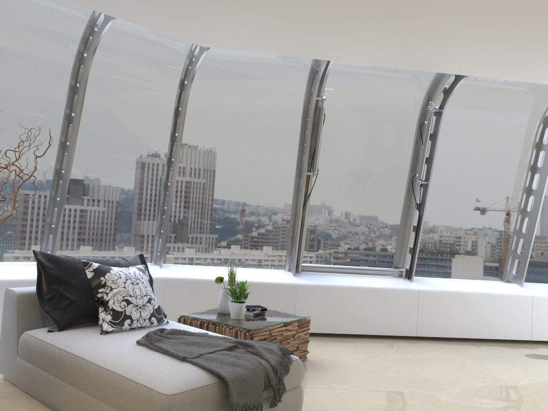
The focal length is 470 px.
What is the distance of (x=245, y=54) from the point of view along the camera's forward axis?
17.1 ft

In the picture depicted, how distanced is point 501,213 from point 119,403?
18.0ft

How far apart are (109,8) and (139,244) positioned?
9.58 feet

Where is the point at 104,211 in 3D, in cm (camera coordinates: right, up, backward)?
(-193, -7, -540)

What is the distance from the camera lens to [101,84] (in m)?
4.97

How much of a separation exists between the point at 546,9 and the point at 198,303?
4.35 metres

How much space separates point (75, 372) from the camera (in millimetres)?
2904

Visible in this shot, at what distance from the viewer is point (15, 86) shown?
4507mm

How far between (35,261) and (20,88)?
1.81 m

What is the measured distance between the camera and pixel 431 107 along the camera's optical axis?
18.4 ft

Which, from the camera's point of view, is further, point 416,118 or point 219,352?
point 416,118

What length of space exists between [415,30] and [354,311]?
11.0 ft

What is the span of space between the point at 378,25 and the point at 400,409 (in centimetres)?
292

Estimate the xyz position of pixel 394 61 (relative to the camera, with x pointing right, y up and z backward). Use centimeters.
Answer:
(113, 135, -445)

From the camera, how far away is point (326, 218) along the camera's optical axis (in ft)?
20.0

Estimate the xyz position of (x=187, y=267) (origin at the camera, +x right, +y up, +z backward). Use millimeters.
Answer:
(-1058, -763, -5808)

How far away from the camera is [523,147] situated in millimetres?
6146

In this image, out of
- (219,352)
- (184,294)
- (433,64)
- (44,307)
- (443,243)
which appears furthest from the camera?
(443,243)

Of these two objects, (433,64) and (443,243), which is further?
(443,243)

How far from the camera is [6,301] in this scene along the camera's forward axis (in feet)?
11.9

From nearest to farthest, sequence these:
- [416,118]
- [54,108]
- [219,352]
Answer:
1. [219,352]
2. [54,108]
3. [416,118]

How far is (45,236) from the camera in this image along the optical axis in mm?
5058

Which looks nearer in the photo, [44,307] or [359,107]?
[44,307]
